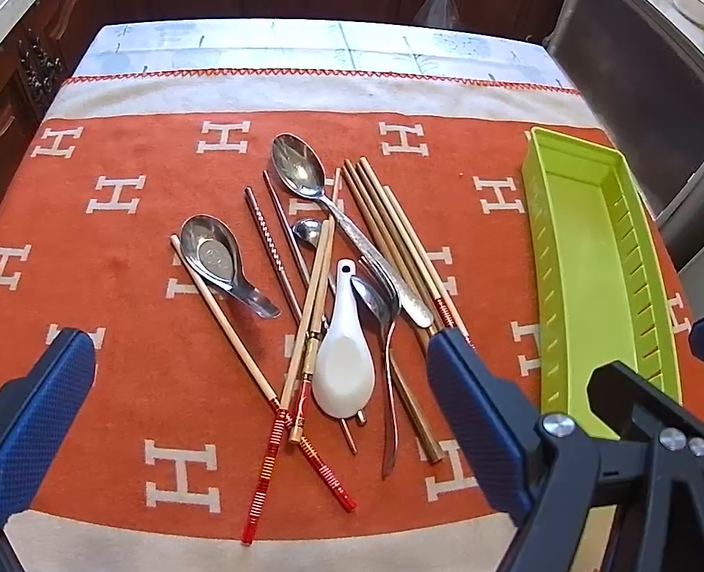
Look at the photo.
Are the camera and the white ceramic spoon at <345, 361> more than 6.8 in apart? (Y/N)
Y
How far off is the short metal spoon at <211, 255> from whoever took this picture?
12.9 in
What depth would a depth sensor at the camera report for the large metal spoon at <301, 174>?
14.6 in
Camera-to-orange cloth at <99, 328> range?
11.3 in
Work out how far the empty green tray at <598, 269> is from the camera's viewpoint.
14.9 in
